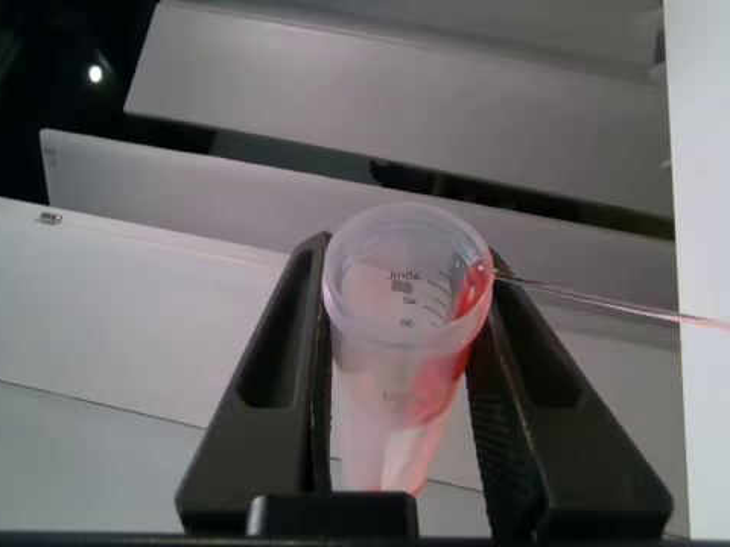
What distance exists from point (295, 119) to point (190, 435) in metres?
0.998

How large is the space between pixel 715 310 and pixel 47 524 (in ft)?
3.990

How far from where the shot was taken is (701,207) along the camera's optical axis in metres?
0.350

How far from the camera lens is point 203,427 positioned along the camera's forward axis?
107.8 cm

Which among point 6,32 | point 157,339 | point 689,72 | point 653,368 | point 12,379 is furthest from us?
point 6,32

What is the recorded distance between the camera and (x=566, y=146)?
1539 mm

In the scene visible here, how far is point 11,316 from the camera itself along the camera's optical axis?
101.3 cm

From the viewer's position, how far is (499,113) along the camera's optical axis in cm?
155.1

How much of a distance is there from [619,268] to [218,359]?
88.5cm

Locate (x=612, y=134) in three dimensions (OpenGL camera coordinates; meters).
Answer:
(0.763, 0.431, -1.546)

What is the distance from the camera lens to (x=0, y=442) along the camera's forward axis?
104.3 centimetres

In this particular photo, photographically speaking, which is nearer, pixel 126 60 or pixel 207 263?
pixel 207 263

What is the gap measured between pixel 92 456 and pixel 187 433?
0.211 metres

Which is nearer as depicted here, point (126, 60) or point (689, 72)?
point (689, 72)

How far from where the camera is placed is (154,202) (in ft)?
3.888

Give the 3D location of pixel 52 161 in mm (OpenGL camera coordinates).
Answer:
(-769, 275, -1173)

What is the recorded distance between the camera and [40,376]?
3.526ft
